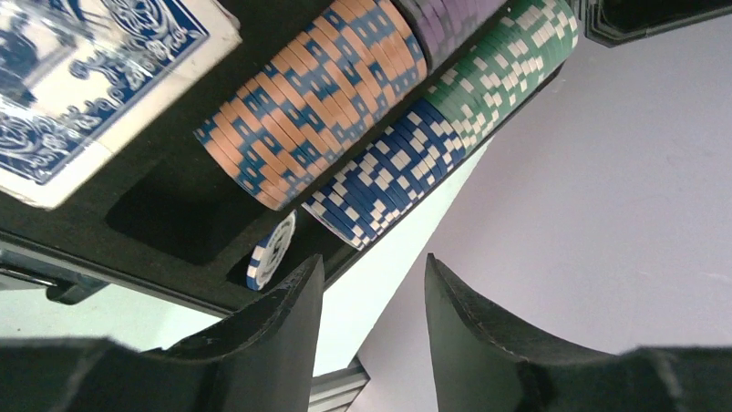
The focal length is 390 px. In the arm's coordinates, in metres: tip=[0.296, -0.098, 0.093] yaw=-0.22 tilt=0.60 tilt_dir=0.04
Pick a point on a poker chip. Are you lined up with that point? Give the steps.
Poker chip: at (343, 73)
Spot straight below the gripper: (351, 238)
Offset right in the image ≈ 0.000 m
Offset up in the image ≈ 0.069 m
Image right, in the arm's axes = (cos(yaw), sin(yaw)) = (cos(-0.22), sin(-0.22)) = (0.976, -0.218)
Image up, in the arm's axes = (-sin(yaw), cos(yaw)) = (0.218, 0.976)
Move = offset right × image right + offset up × image up = 0.000 × (0.976, -0.218) + 0.069 × (0.218, 0.976) = (0.015, 0.067) m
New position = tip + move = (0.296, -0.098) + (0.015, 0.067) = (0.311, -0.031) m
Length of the move = √(0.015² + 0.067²) = 0.069 m
Lined up (within 0.02 m)? 0.069 ≥ 0.02, so no
